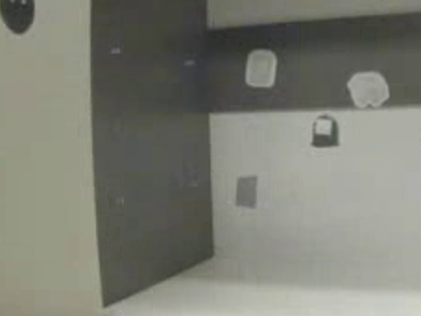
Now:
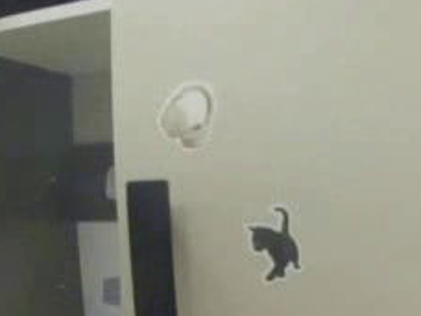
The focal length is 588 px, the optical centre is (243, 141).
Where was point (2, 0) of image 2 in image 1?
out of view
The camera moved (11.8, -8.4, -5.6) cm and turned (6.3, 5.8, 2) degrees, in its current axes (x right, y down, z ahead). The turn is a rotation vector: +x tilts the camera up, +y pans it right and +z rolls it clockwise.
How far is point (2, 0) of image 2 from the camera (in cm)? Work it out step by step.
In image 1: out of view, so can't triangulate
Depth by eye ≈ 68.4 cm
